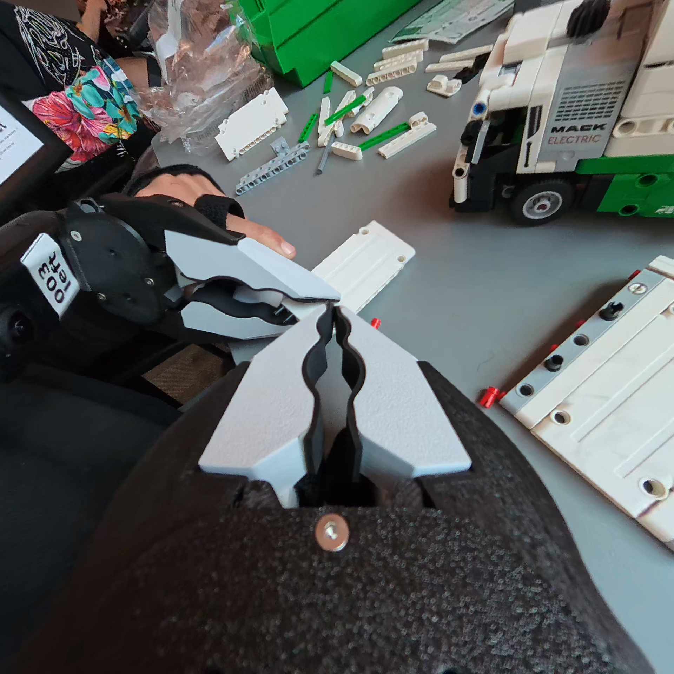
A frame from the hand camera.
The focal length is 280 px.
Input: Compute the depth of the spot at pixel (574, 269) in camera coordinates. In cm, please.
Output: approx. 15.2cm
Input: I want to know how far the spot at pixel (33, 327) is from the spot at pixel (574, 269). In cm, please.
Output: approx. 27.8cm
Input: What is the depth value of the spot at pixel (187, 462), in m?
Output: approx. 0.065m
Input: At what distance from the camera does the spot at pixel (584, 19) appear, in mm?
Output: approx. 115mm
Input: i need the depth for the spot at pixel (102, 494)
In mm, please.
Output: approx. 198mm
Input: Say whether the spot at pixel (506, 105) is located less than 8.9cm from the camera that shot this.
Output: nope
